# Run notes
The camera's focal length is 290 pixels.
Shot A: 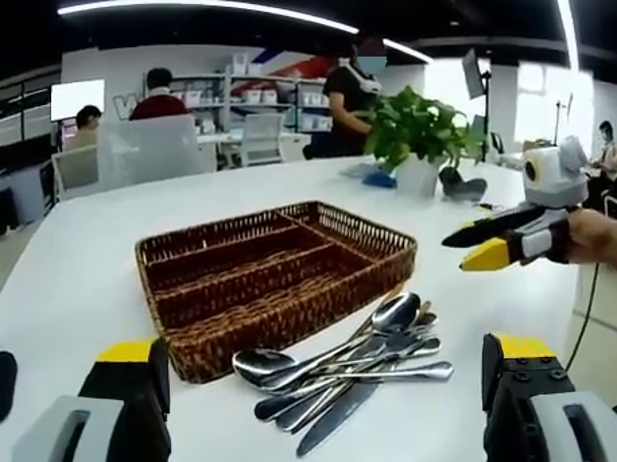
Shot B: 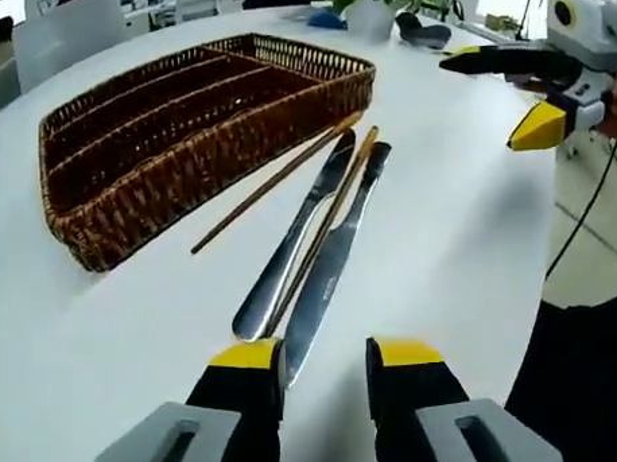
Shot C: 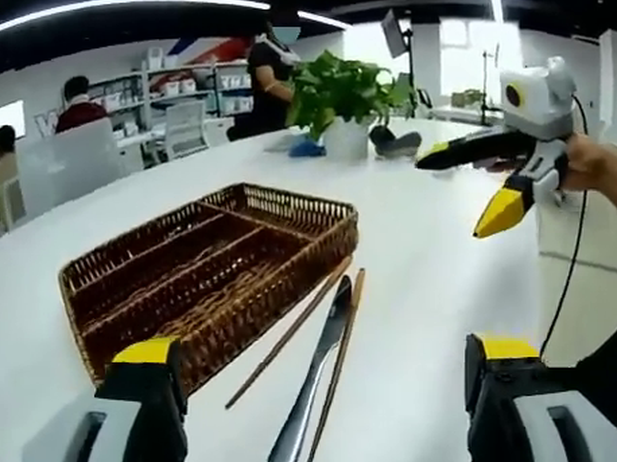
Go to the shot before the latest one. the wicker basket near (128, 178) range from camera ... 14.1 cm
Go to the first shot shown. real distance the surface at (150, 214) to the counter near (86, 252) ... 21.7 cm
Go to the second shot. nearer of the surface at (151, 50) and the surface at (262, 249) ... The surface at (262, 249)
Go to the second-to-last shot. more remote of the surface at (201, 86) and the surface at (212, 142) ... The surface at (201, 86)
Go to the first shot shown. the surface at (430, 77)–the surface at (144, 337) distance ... 619.6 cm
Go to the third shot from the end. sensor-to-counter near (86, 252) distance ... 43.0 cm
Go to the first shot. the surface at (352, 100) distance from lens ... 150.1 cm
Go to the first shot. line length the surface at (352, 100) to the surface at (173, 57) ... 411.7 cm
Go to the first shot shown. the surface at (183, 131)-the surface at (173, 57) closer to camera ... The surface at (183, 131)
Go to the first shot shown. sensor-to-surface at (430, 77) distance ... 482.9 cm
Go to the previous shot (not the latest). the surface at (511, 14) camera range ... 266.0 cm
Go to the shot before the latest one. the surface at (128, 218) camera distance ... 15.4 cm
